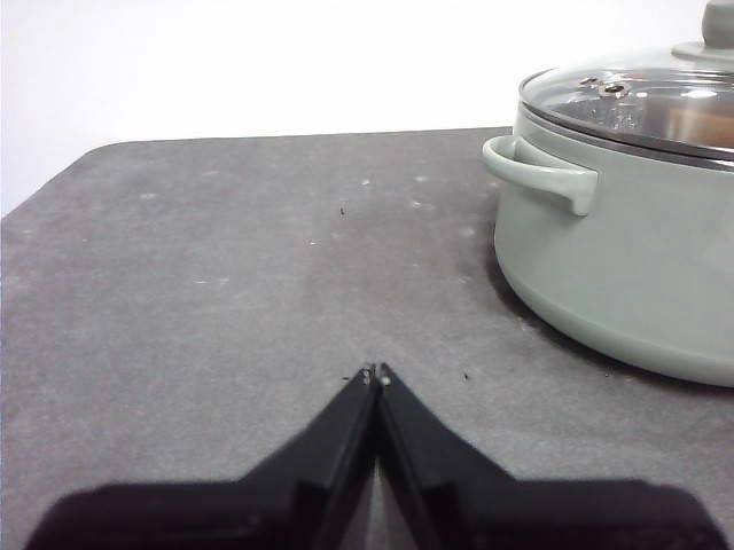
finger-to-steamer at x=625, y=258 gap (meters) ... 0.187
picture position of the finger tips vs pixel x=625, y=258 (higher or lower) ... lower
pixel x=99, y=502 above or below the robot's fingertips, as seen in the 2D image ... below
